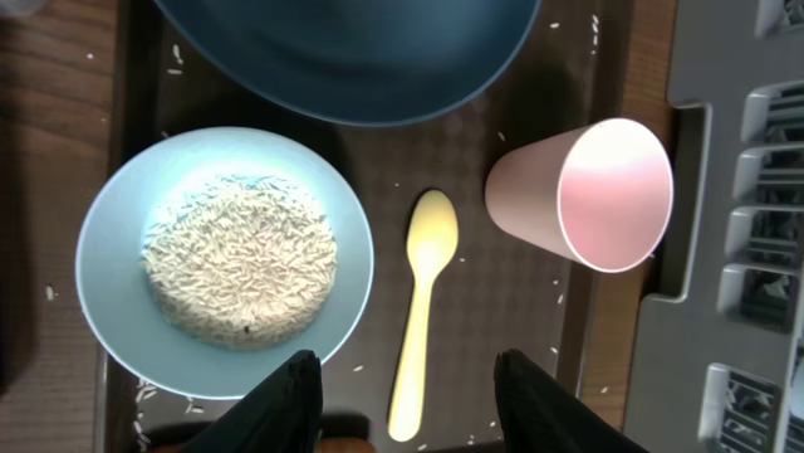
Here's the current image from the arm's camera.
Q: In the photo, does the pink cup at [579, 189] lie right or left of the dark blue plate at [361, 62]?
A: right
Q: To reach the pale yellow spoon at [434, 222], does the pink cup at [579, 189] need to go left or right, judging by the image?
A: left
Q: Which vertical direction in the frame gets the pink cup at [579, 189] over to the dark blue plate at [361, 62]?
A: up
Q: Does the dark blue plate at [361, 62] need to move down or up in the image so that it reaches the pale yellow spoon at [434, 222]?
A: down
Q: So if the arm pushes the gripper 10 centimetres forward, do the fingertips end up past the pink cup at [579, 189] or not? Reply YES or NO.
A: NO
